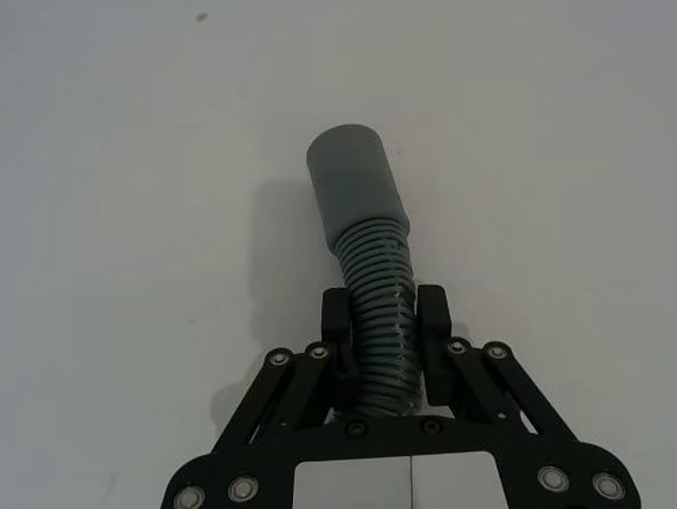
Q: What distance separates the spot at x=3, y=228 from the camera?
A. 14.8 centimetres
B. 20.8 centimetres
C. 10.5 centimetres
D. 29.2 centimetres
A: B
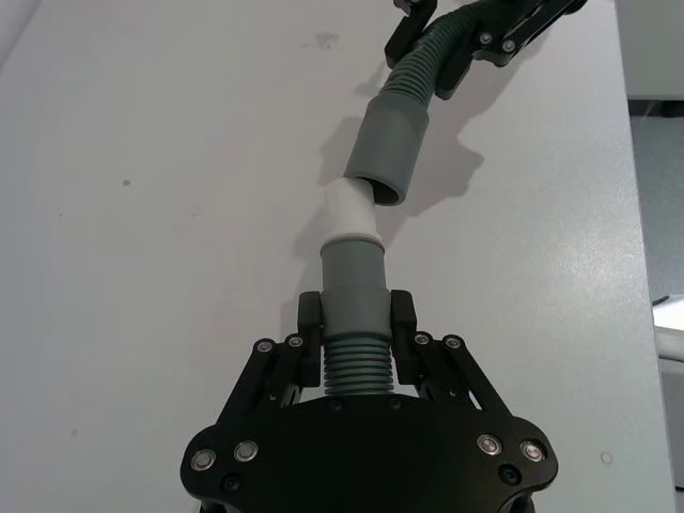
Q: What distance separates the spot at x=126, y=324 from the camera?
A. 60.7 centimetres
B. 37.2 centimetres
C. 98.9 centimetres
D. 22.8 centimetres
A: D
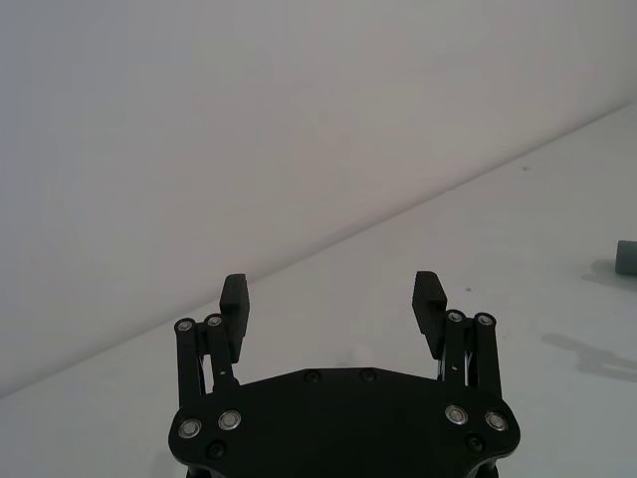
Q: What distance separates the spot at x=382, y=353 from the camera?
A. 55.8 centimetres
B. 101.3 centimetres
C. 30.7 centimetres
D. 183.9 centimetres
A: C
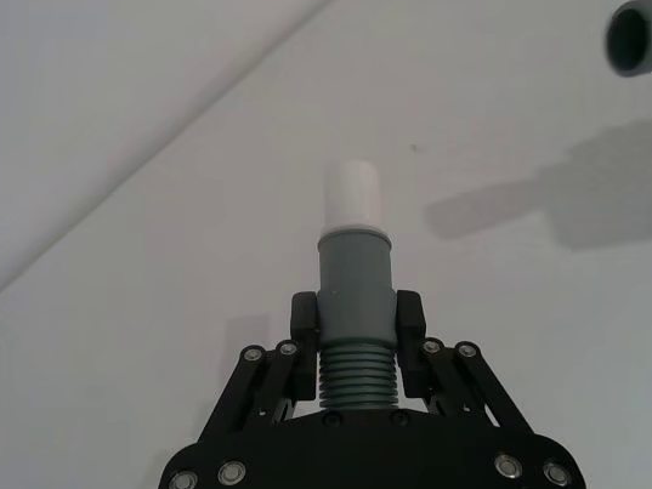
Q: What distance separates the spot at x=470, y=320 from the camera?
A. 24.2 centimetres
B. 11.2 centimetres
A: A
